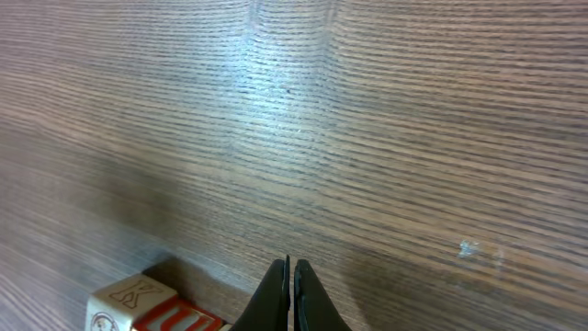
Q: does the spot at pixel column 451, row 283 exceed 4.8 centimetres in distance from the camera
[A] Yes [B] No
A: A
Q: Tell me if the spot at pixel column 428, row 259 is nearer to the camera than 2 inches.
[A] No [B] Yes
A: A
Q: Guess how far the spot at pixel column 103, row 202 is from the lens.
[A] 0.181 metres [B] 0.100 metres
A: A
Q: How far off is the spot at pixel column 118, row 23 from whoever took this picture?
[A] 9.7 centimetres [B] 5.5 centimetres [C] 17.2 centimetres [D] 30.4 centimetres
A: C
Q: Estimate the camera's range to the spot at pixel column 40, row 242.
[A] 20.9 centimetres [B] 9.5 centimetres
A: A
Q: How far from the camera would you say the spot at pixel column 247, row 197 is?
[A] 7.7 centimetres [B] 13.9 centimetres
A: B
